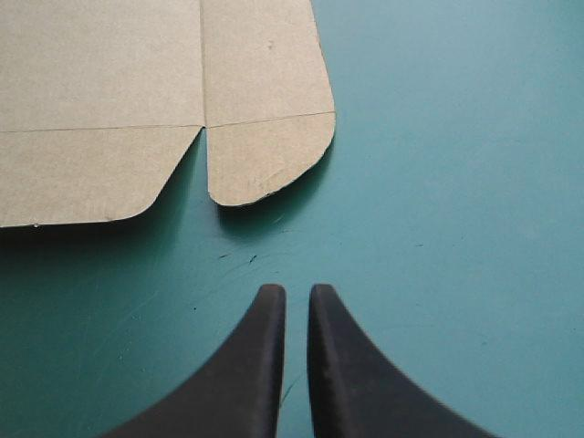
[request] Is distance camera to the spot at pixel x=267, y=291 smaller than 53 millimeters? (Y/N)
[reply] N
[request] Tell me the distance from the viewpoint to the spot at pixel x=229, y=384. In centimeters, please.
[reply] 7.3 centimeters
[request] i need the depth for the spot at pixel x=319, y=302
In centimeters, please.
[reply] 10.5 centimeters
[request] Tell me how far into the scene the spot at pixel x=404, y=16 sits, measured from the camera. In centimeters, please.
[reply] 39.4 centimeters
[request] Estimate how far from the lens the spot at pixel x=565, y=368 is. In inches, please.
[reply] 9.1 inches
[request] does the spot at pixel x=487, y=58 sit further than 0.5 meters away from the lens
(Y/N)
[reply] N
